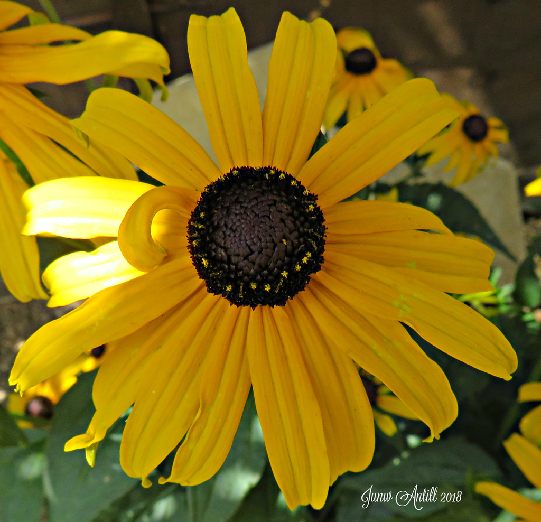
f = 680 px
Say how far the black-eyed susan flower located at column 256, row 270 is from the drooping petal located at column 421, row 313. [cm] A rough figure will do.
Roughly 3 cm in a straight line.
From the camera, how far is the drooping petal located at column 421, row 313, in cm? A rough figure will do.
It's about 12 cm away.
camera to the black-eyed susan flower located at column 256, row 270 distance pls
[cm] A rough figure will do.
It's about 12 cm away.
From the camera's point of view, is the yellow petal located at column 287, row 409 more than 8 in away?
No
